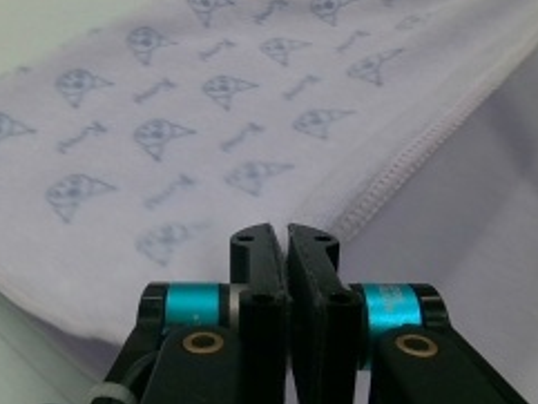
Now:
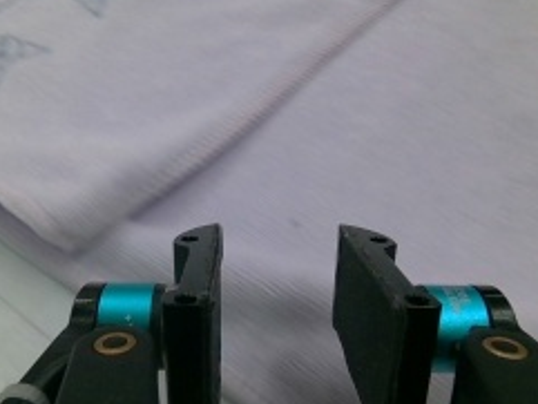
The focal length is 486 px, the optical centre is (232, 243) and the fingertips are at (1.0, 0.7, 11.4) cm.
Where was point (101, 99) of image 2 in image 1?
[154, 232]
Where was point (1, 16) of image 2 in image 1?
[74, 154]
